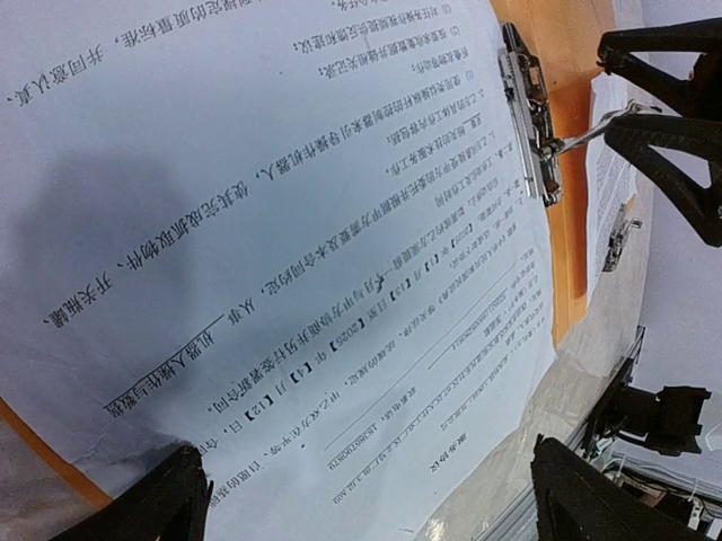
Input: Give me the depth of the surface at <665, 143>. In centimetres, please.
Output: 11.9
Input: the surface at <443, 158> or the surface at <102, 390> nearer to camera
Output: surface at <102, 390>
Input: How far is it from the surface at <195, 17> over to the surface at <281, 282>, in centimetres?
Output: 7.0
